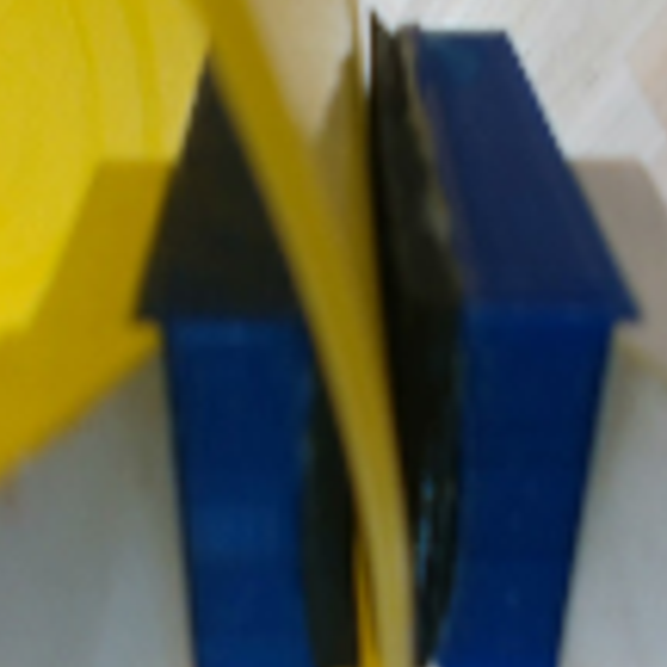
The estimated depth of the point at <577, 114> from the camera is 28.2 centimeters.
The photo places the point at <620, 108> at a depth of 28.2 centimeters.
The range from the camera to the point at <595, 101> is 28.1 centimeters.
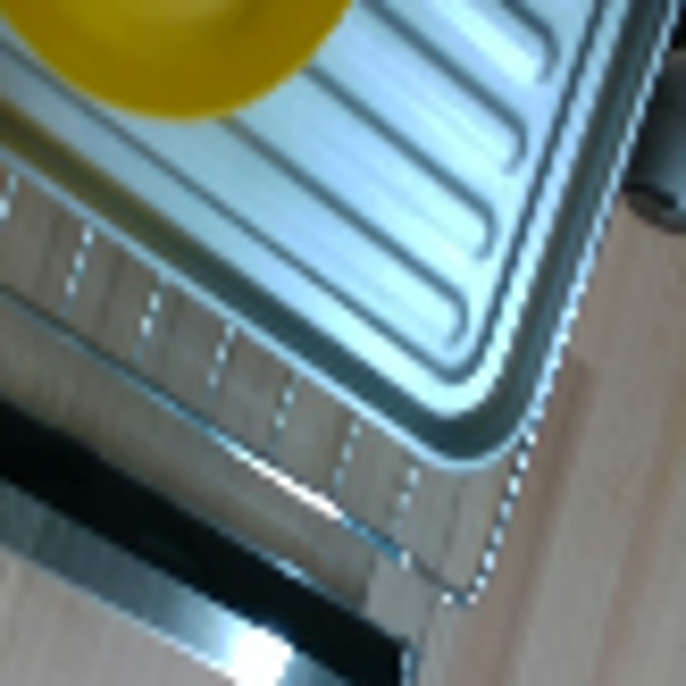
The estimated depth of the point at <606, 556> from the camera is 43.4 centimeters.
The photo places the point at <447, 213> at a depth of 31.8 centimeters.
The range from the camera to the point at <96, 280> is 33.3 centimeters.
